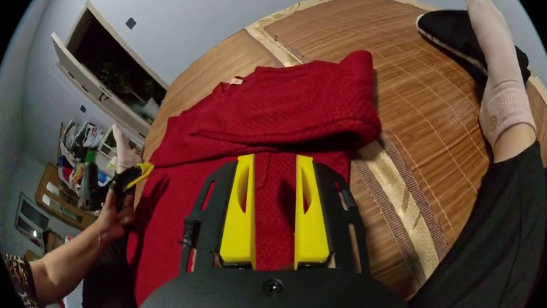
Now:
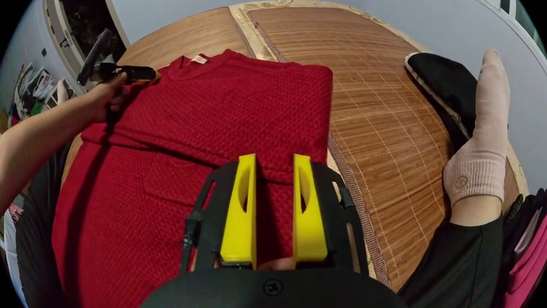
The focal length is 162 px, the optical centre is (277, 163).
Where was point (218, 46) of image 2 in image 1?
[249, 66]
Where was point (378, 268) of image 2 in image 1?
[429, 220]
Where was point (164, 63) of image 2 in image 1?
[206, 92]
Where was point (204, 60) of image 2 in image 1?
[240, 81]
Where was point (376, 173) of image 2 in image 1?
[410, 133]
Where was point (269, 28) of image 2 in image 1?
[288, 37]
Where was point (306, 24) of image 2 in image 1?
[318, 22]
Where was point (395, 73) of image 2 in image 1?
[411, 41]
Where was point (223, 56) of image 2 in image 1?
[255, 73]
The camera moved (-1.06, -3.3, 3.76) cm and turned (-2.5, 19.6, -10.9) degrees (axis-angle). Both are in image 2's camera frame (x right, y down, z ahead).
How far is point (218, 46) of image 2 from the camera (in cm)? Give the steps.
In image 1: (249, 66)
Lens distortion: too large to triangulate
Depth by eye ≈ 40.0 cm
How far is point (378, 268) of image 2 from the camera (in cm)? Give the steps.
In image 1: (429, 220)
Lens distortion: too large to triangulate
Depth by eye ≈ 13.6 cm
